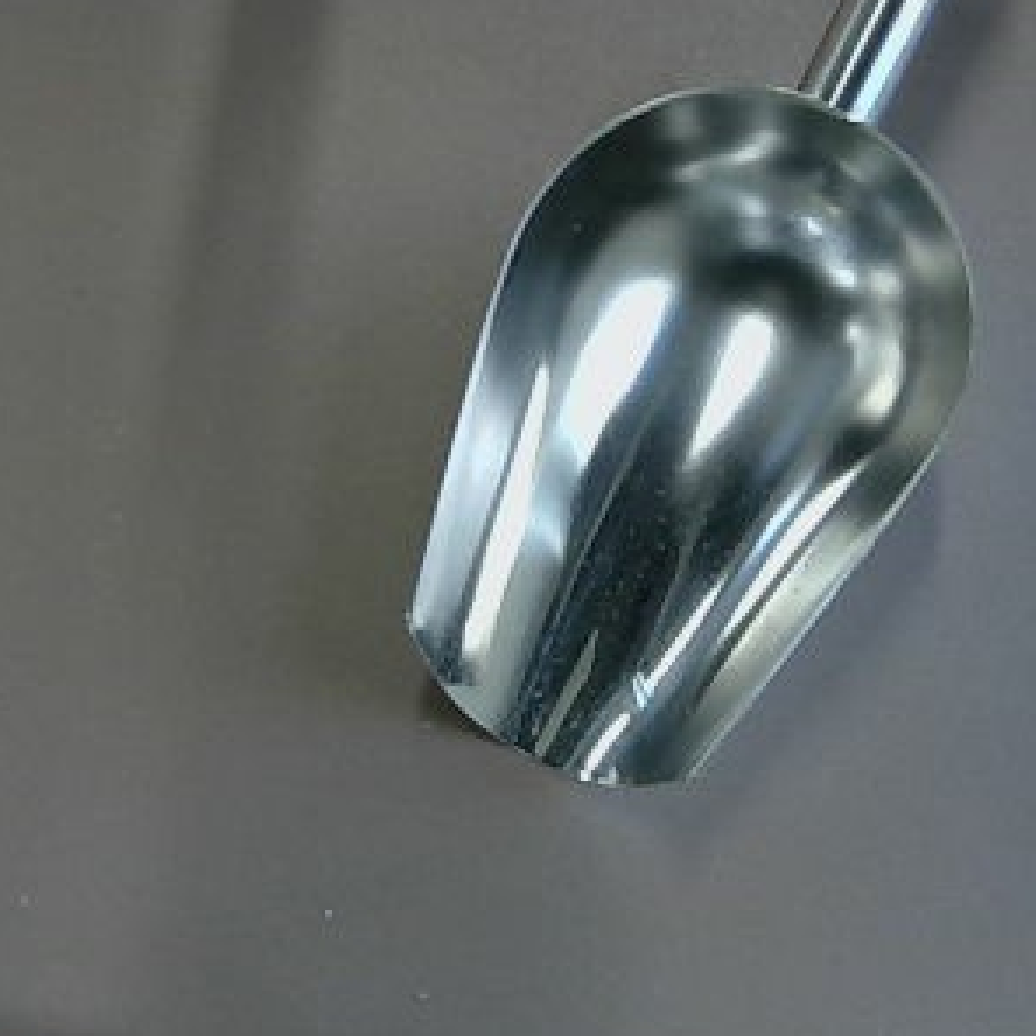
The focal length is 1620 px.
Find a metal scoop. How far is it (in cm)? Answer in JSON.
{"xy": [726, 348], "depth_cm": 34.6}
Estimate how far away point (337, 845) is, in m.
0.351
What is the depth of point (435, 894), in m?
0.347
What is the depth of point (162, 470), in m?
0.374
